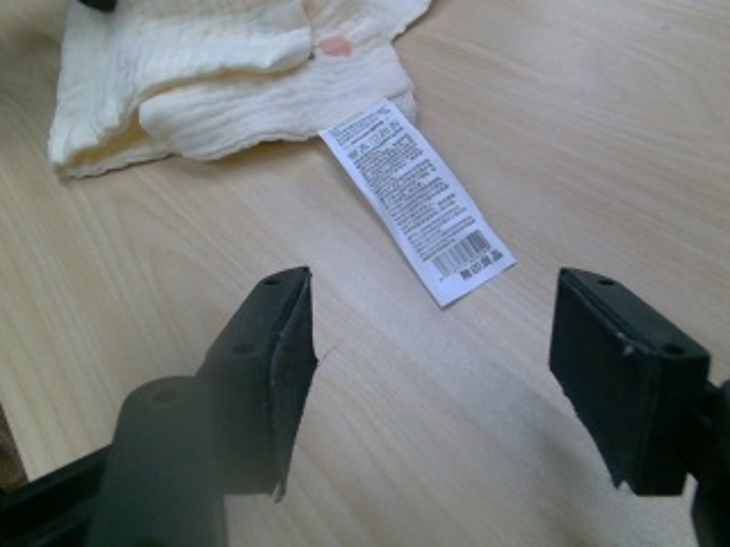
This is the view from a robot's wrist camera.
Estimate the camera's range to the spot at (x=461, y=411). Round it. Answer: 13 cm
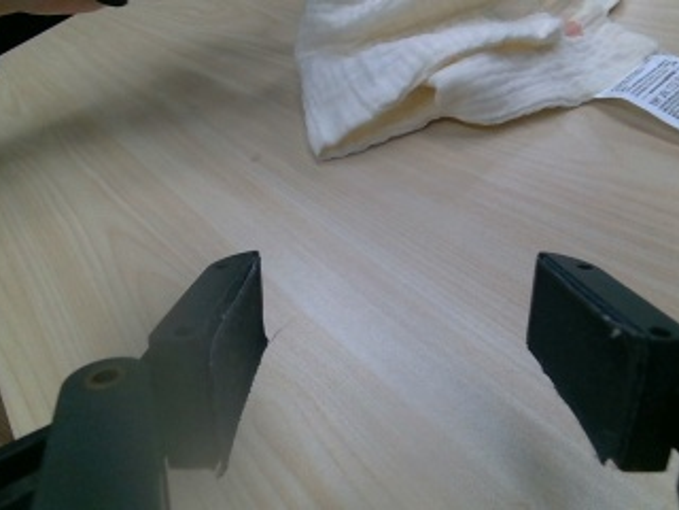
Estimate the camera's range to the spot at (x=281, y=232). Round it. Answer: 20 cm
